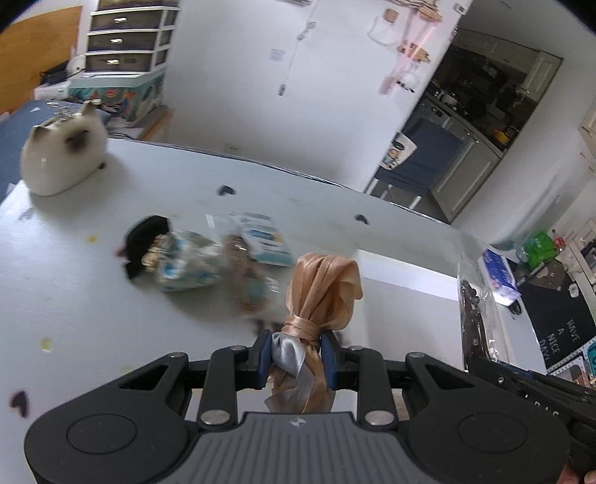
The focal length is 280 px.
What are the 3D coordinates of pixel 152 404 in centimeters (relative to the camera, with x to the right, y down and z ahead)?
(-3.8, 3.5, 6.0)

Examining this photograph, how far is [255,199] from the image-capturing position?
44.9 cm

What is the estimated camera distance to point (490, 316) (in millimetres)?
191

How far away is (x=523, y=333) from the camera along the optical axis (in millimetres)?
493

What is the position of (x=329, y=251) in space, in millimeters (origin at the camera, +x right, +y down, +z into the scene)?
(50, -32, 431)

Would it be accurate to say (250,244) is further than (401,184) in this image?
No

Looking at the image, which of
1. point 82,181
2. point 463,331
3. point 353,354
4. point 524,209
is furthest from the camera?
point 524,209

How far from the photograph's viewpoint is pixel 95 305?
25.2 cm

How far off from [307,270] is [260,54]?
1187 millimetres

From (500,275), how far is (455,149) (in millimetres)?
1128

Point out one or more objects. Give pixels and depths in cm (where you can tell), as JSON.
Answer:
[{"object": "bundled peach-and-silver scarf", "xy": [320, 294], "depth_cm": 14.3}, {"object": "blurred clear packet", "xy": [253, 287]}, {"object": "table", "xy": [93, 298], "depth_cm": 25.6}, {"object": "patterned fabric pouch", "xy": [186, 266], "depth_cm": 27.6}, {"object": "white-blue pack", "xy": [265, 242], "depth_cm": 36.6}, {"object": "ceramic cat", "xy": [63, 156]}]

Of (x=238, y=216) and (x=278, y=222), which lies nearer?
(x=238, y=216)

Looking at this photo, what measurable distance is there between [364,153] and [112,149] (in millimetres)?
1188

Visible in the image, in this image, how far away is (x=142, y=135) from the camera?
0.832m

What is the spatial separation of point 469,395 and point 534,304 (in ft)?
6.190

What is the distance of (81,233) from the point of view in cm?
29.4

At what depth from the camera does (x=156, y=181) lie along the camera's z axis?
0.399 metres

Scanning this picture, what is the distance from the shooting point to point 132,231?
28.0 cm
